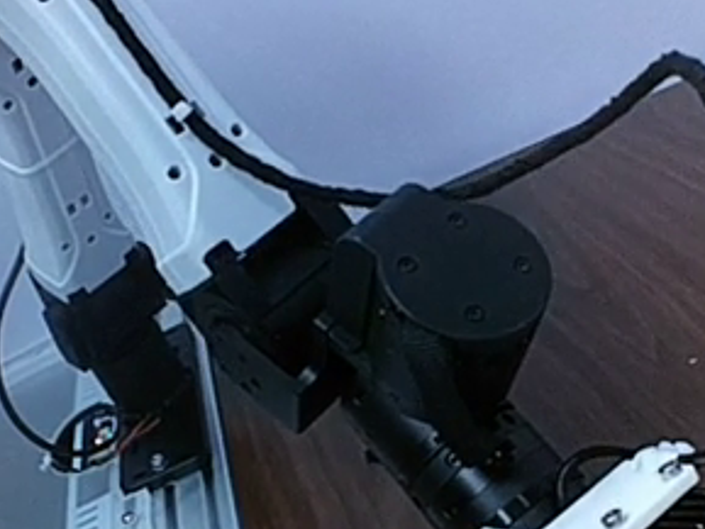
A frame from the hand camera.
Which one's nearer, the surface at (269, 386) or the surface at (54, 369)?
The surface at (269, 386) is closer to the camera.
the depth at the surface at (150, 461)? Give it in m.
It's 0.553 metres away.
So how far is the surface at (150, 461) from the surface at (54, 369)? Give it in m.
0.253 metres
The surface at (467, 493) and the surface at (323, 371): distance? Give it in m.
~0.074 metres
What's the depth of the surface at (193, 379) in this frame? Give it in m.
Around 0.635 metres.
